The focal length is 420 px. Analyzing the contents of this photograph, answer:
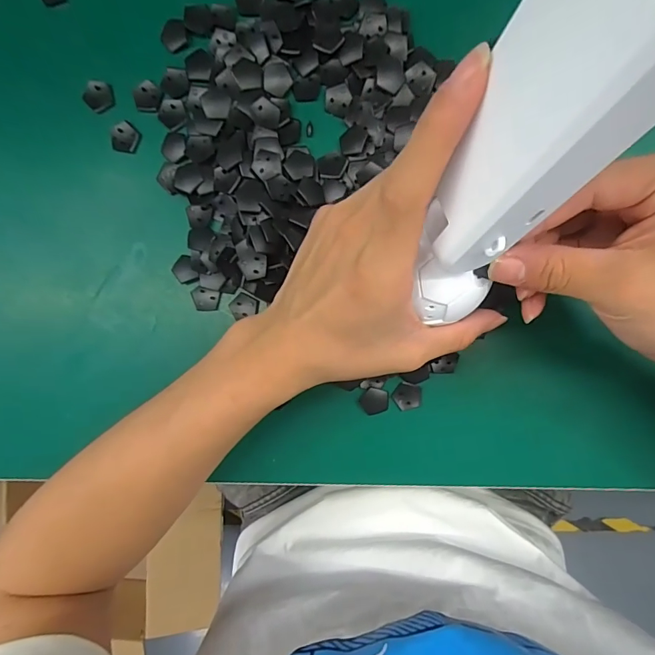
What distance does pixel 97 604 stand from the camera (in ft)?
0.82

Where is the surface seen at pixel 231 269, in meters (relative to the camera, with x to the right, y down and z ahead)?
(-0.062, -0.036, 0.279)

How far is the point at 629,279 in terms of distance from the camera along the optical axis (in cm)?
16.7

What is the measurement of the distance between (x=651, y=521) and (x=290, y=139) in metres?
1.25

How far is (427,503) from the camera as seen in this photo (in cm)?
37.7

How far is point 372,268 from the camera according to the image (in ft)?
0.56

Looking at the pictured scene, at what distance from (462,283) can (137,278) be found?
0.22 meters

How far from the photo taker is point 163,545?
874 mm

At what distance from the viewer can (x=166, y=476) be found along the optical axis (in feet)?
0.77

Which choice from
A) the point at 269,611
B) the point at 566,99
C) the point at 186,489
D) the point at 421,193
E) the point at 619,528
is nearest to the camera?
the point at 566,99

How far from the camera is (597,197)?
16.8 centimetres

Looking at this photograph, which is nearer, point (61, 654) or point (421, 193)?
point (421, 193)

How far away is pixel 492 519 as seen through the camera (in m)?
0.35

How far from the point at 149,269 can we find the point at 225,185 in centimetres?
7.6

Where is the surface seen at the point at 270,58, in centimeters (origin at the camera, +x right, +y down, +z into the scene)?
(-3.5, -16.6, 28.2)

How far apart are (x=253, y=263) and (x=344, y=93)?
4.85 inches

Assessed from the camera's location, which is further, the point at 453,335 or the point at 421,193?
the point at 453,335

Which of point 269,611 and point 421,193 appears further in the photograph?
point 269,611

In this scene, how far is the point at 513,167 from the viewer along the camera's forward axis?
0.13 m

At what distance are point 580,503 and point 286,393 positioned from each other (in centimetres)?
107.5

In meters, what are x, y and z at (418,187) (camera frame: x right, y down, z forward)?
(0.031, -0.047, 0.146)

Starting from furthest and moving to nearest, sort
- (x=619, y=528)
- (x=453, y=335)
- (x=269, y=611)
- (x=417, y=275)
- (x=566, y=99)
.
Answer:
(x=619, y=528) > (x=269, y=611) > (x=453, y=335) > (x=417, y=275) > (x=566, y=99)

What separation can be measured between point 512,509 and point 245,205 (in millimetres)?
381
